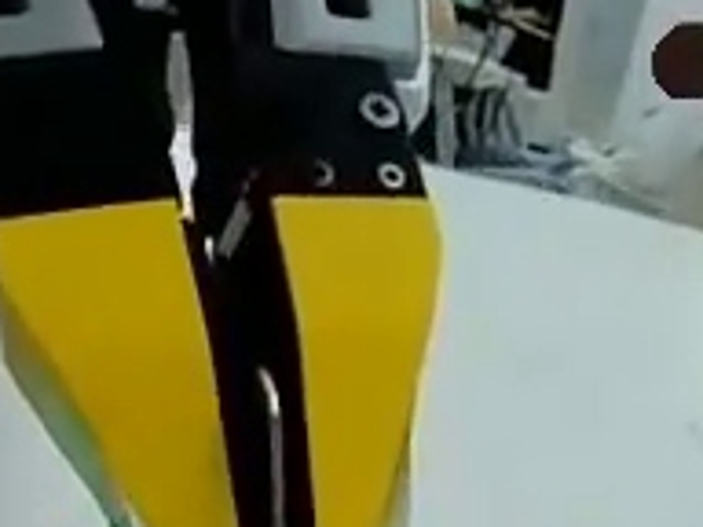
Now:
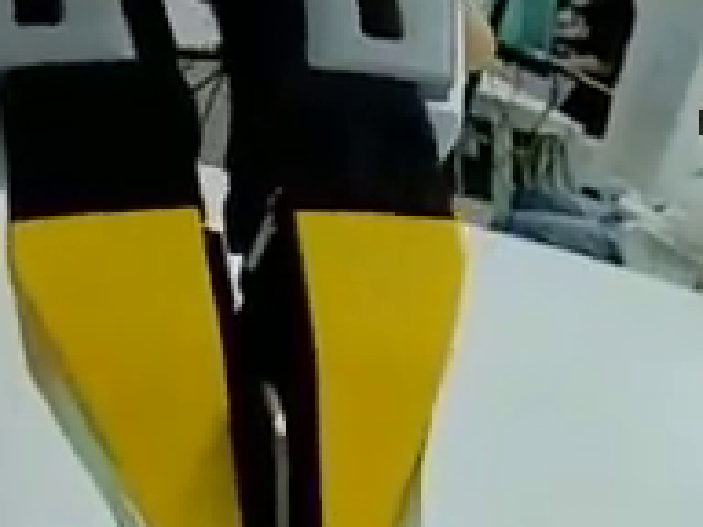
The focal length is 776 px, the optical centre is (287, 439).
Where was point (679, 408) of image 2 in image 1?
[616, 320]
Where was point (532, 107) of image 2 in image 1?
[468, 60]
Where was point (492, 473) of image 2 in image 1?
hidden
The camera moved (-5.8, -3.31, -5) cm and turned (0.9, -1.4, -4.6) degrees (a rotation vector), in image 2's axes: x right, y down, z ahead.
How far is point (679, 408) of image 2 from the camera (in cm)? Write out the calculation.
In image 1: (616, 320)
Lens distortion: too large to triangulate
Depth ≈ 57.0 cm
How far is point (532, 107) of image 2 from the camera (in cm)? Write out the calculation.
In image 1: (468, 60)
Lens distortion: too large to triangulate
Depth ≈ 207.2 cm
